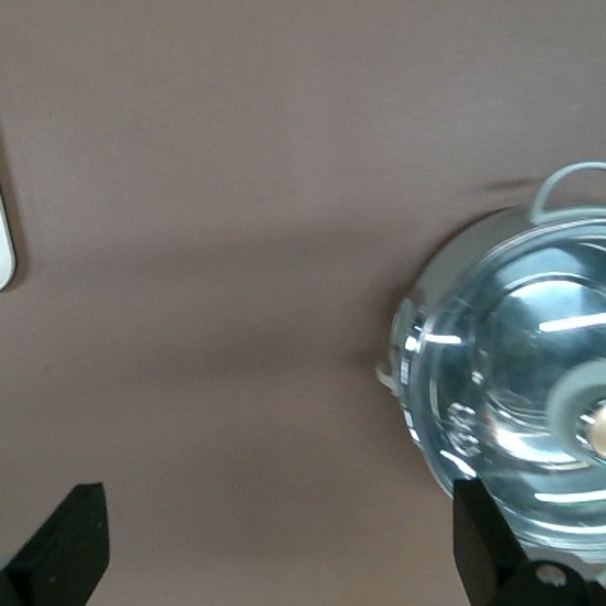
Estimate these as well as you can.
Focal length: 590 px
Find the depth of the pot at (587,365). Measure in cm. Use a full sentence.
From the lens, the pot is about 36.4 centimetres away.
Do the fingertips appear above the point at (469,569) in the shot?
Yes.
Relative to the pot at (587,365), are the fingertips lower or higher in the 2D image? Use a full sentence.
The fingertips are lower in the 2D image.
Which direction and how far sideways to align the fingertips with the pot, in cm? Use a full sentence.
The horizontal offset in the image from the tool tip to the pot is 17.9 centimetres to the right.
